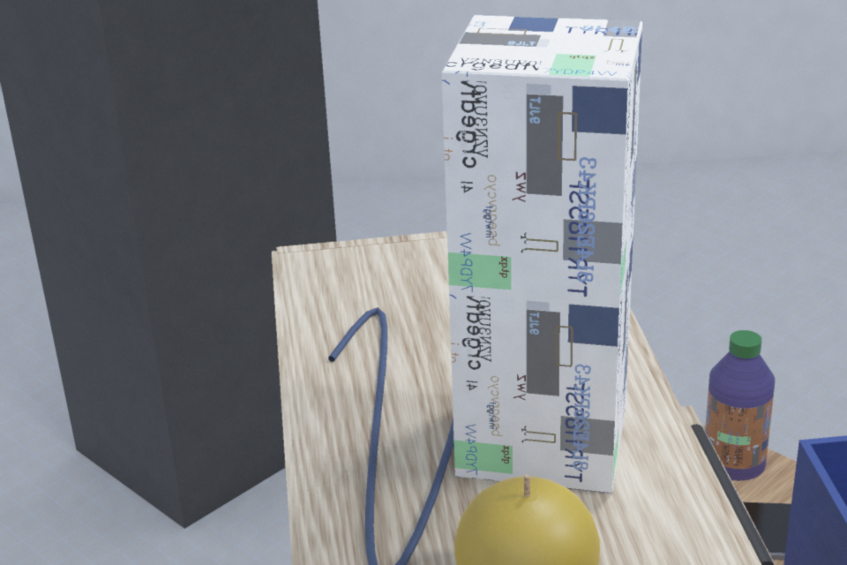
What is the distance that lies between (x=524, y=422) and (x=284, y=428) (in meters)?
0.138

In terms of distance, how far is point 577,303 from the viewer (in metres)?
0.602

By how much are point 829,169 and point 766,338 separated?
0.986 m

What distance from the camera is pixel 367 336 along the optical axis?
2.568 feet

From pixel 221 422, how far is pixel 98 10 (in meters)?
0.878

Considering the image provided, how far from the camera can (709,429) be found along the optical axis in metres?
1.332

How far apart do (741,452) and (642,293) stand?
2112 mm

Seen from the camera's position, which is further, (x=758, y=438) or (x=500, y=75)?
(x=758, y=438)

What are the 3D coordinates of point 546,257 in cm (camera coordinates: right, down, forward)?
(5.4, -1.1, 59.4)

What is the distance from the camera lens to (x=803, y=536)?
103.9 centimetres

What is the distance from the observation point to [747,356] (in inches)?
50.52

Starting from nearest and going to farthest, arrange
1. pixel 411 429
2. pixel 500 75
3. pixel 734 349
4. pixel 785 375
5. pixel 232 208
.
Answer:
pixel 500 75, pixel 411 429, pixel 734 349, pixel 232 208, pixel 785 375

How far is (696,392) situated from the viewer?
9.944ft

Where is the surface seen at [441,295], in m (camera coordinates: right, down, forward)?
(0.011, 0.008, 0.820)

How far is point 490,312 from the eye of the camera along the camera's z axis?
0.614 m

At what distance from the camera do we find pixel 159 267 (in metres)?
2.419

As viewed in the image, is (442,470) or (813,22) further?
(813,22)
